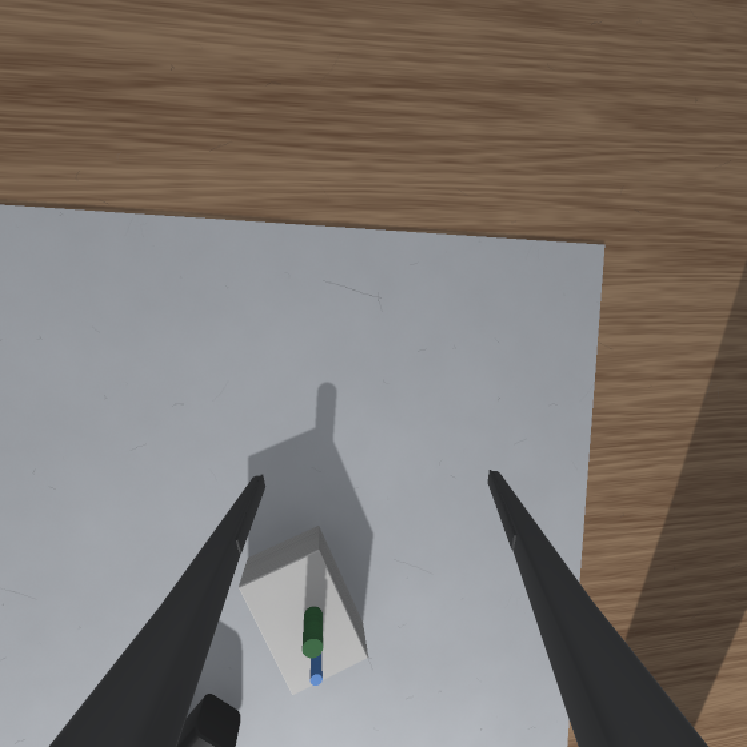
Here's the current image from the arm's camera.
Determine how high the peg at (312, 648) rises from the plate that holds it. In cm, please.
2.3
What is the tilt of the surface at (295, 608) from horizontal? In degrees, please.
0
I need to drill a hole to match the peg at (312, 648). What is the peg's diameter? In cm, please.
1.0
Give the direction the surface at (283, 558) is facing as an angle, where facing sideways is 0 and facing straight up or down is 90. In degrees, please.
1
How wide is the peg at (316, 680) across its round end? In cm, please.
0.6
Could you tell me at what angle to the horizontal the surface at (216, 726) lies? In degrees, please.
90
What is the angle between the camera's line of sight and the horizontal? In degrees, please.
80
